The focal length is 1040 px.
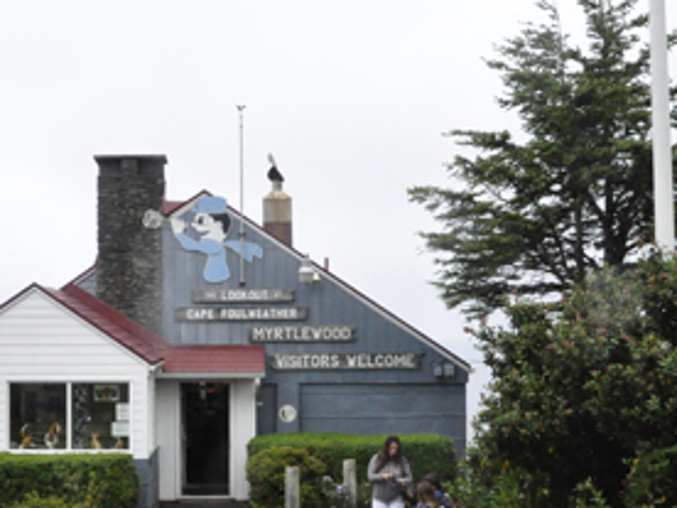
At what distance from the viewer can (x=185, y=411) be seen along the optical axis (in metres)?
22.3

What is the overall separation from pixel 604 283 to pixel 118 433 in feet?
43.2

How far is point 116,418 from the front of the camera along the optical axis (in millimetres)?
19438

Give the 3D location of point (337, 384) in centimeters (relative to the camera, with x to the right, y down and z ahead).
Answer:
(-5, 287, 2302)

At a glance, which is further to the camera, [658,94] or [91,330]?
[91,330]

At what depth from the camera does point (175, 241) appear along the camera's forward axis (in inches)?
911

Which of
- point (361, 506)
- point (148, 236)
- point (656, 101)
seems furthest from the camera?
point (148, 236)

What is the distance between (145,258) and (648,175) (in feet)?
40.3

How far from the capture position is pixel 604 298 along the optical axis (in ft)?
26.2

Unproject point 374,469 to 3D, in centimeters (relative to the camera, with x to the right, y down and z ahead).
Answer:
(50, 310, 1496)

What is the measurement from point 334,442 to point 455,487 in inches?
440

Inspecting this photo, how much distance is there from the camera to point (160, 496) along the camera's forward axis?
854 inches

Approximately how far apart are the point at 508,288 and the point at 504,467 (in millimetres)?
21054

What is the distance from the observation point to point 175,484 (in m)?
21.9

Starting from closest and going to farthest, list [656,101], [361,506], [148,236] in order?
[656,101]
[361,506]
[148,236]

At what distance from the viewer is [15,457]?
18281mm

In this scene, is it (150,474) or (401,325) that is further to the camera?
(401,325)

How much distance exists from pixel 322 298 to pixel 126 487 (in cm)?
680

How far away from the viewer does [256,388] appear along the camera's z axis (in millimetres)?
22195

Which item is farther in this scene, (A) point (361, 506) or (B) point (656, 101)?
(A) point (361, 506)

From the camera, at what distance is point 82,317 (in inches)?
757

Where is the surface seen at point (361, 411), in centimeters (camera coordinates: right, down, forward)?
(49, 346, 2297)

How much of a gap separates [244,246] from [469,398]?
604cm
